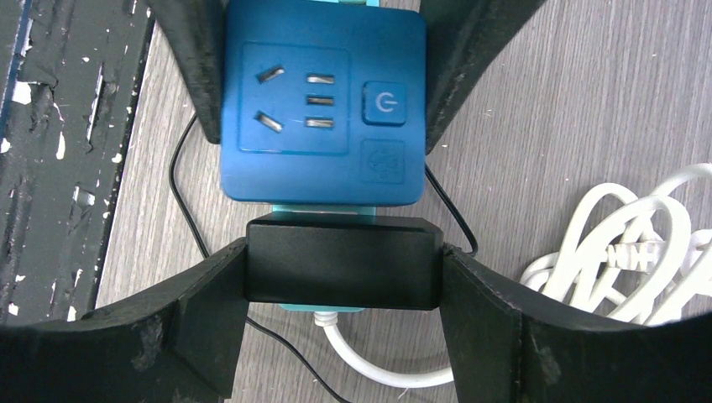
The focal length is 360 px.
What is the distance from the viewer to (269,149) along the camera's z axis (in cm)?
9.9

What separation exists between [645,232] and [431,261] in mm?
164

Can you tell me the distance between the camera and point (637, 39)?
22.2cm

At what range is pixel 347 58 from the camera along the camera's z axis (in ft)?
0.340

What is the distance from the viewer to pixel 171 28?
0.078 meters

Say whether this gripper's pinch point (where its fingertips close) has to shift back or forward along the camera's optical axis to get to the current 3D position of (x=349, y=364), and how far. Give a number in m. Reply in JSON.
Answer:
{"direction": "forward", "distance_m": 0.043}

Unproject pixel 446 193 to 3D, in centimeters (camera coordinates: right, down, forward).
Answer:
(5.5, -0.7, 21.0)

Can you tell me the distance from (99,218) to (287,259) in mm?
132

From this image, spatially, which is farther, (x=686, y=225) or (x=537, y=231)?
(x=537, y=231)

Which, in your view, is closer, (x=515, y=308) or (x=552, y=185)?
(x=515, y=308)

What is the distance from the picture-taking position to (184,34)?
7.9 cm

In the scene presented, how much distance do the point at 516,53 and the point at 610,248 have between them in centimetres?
12.4

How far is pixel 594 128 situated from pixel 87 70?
292mm

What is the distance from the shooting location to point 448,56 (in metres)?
0.094

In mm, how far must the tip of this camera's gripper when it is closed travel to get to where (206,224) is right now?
91

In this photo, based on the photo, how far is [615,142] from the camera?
0.220 m

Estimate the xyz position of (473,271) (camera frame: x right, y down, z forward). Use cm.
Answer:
(3.6, 1.9, 10.8)

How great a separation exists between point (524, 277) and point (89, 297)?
23.8 cm

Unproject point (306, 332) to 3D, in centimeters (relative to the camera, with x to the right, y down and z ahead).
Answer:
(-2.5, 7.1, 20.3)

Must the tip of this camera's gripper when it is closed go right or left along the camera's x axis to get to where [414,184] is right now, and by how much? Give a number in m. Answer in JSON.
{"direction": "right", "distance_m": 0.021}

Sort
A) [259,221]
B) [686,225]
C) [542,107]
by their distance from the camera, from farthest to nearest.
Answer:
[542,107], [686,225], [259,221]

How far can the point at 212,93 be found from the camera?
0.311ft

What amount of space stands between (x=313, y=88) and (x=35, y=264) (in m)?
0.190

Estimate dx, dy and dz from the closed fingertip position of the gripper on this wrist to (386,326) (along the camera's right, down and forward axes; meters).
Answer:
(0.023, 0.051, 0.058)

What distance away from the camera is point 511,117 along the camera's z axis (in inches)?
8.44

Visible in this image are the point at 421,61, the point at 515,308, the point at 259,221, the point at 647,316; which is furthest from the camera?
the point at 647,316
